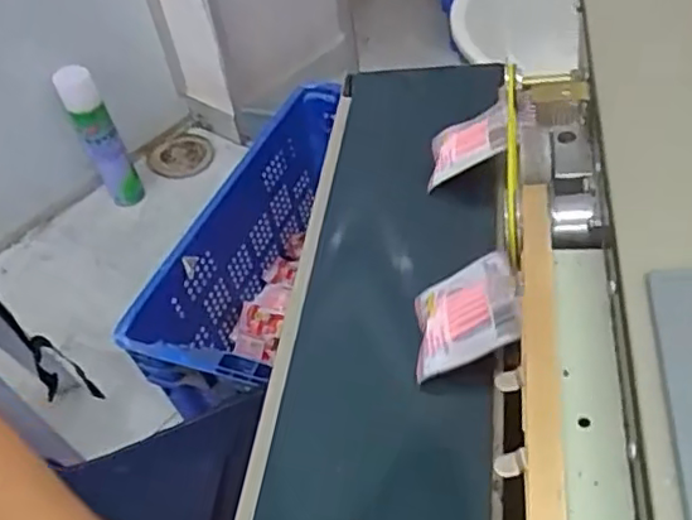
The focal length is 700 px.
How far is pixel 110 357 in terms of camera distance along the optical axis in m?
1.378

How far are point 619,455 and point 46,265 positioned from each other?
139.2cm

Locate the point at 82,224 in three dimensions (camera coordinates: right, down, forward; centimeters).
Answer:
(-53.7, -6.8, 159.9)

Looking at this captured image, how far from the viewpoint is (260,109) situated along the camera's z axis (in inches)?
63.98

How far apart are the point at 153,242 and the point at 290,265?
41.7 centimetres

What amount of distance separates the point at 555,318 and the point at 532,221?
2.78 inches

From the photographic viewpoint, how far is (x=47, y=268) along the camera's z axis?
58.56 inches

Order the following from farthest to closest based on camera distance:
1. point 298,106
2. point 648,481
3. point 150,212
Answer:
point 150,212 > point 298,106 > point 648,481

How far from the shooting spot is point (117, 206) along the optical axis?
1611mm

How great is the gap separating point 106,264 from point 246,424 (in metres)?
0.956

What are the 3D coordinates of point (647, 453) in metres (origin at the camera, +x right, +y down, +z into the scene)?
(0.118, 0.076, 0.254)

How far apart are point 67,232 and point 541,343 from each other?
1.381 meters

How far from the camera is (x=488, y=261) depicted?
1.444 ft

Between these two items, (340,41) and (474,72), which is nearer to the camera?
(474,72)

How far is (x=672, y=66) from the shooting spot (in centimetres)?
49.0

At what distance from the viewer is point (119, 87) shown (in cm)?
167.8

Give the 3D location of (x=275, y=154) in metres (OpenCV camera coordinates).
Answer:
(-0.111, -0.174, 1.238)

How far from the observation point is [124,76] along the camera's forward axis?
1657 millimetres

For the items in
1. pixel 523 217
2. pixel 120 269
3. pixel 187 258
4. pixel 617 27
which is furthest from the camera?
pixel 120 269

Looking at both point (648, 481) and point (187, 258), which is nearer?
point (648, 481)

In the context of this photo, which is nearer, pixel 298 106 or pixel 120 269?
pixel 298 106

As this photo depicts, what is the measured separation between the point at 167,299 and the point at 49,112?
92.9 cm

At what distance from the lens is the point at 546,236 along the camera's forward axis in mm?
380
